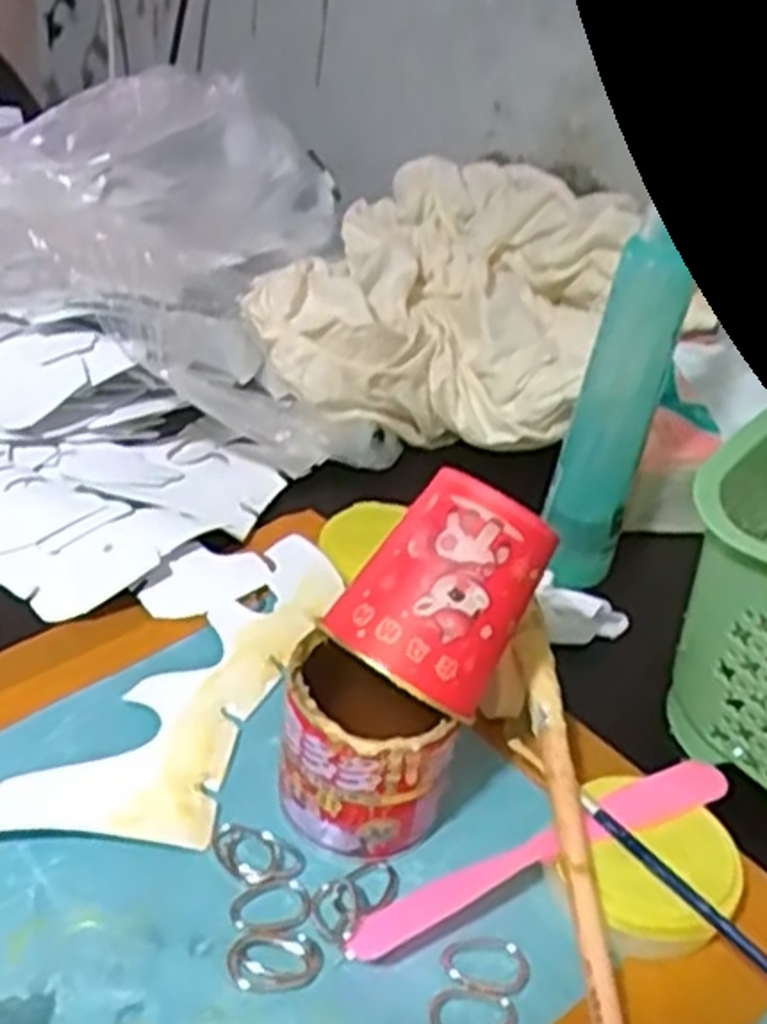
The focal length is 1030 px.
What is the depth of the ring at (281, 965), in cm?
36.2
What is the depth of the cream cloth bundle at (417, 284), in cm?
63.3
